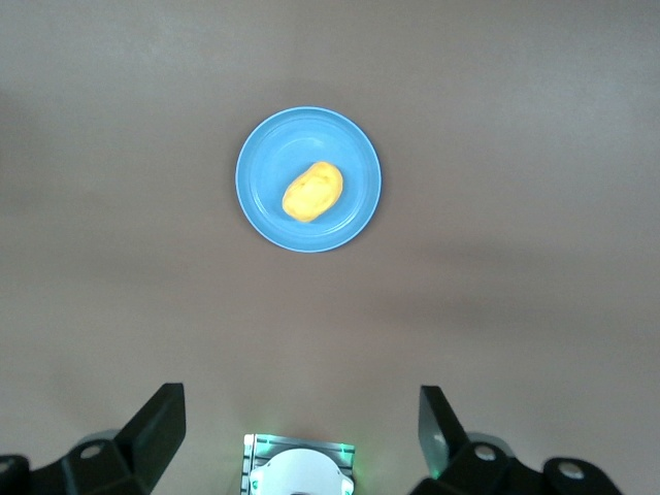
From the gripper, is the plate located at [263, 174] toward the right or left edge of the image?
Left
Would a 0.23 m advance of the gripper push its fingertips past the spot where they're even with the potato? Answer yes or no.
No
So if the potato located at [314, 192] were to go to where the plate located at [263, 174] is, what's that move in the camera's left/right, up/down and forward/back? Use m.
Left by 0.073 m, up by 0.030 m and forward by 0.040 m
